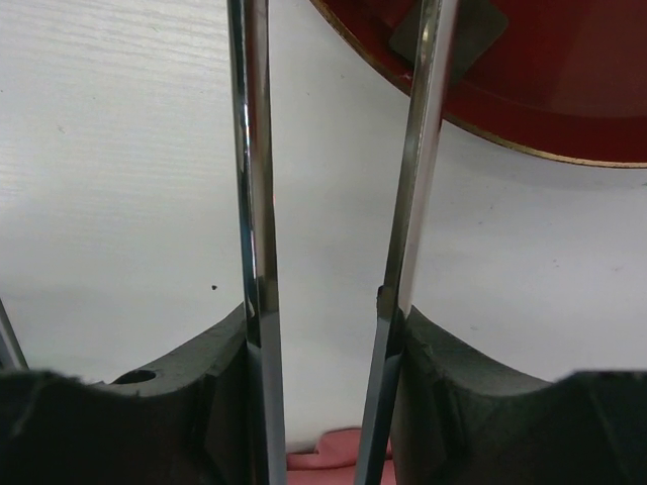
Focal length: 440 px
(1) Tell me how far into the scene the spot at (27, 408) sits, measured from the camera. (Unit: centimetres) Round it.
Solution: Somewhere near 3 centimetres.
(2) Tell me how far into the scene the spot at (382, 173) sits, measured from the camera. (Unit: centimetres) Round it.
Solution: Somewhere near 19 centimetres.
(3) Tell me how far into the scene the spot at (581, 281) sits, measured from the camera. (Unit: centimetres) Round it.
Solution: Somewhere near 22 centimetres.
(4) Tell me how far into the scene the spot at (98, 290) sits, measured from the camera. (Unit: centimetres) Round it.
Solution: Somewhere near 22 centimetres.
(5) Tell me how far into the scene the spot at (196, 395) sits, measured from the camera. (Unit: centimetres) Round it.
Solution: Somewhere near 6 centimetres.
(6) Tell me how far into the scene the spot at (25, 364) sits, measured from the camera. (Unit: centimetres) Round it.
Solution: Somewhere near 25 centimetres.
